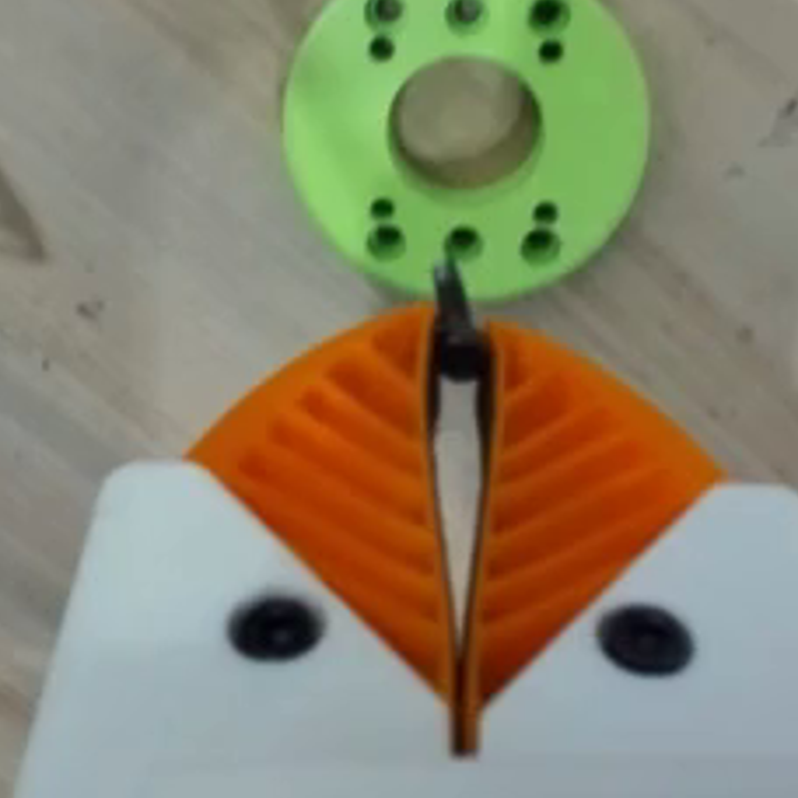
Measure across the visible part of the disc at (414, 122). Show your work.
Actual size: about 8.8 cm
Endpoints: (285, 122), (649, 122)
Size in the image = 649 - 285 = 364 px
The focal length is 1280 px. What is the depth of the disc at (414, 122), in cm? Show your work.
Distance from the camera = focal length * actual size / size in the image = 1280 * 8.8 / 364 = 30.9 cm
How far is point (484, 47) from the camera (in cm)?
29.9
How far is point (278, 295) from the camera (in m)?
0.345
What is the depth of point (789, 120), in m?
0.322
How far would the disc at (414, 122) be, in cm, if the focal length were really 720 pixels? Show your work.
Distance from the camera = focal length * actual size / size in the image = 720 * 8.8 / 364 = 17.4 cm
